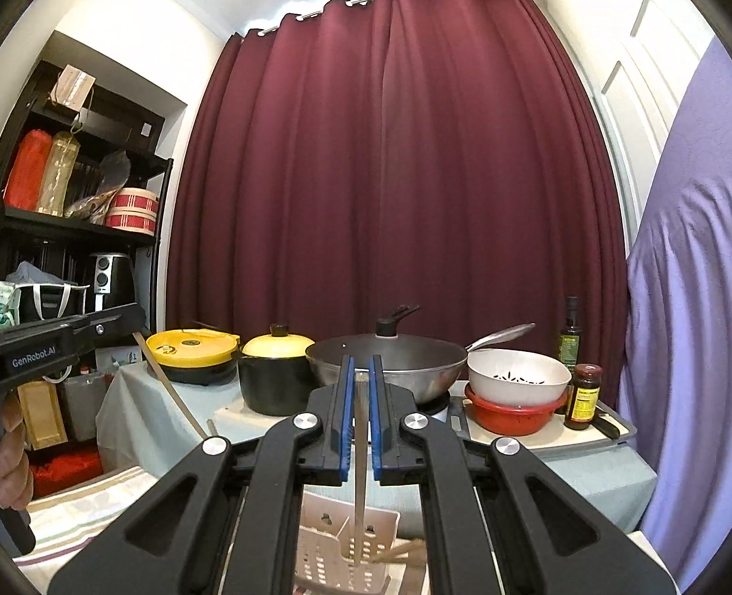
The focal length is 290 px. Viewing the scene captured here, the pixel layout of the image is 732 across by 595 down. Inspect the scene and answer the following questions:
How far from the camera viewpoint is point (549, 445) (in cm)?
41.0

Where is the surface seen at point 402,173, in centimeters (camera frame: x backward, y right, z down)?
(-88.3, 11.8, -40.0)

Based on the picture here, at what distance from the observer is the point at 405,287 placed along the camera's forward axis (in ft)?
2.973

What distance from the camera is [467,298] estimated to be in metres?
0.889

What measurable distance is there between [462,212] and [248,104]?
110.4 cm

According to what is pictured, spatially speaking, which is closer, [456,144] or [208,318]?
[456,144]

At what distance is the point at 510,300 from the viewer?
2.736ft

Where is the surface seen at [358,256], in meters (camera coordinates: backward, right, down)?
(-1.000, -0.025, -0.142)

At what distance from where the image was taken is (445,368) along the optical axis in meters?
0.465

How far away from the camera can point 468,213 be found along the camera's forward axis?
86.1 cm

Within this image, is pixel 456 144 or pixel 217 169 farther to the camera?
pixel 217 169

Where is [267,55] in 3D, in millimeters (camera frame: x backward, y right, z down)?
(-1079, -512, -1272)

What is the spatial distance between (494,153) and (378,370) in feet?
3.121

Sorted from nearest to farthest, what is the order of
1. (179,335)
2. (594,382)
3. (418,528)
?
(418,528) → (594,382) → (179,335)

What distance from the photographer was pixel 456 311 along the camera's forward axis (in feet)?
2.915

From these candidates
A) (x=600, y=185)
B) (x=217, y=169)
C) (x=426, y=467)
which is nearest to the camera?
(x=426, y=467)

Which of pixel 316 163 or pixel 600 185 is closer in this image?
pixel 600 185

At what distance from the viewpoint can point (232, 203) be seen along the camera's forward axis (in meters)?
1.097

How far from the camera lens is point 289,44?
3.324 ft

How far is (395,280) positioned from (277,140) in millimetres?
747

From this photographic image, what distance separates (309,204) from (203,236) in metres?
0.508

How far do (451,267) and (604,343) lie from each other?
1.731 feet

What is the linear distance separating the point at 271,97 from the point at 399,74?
569 millimetres
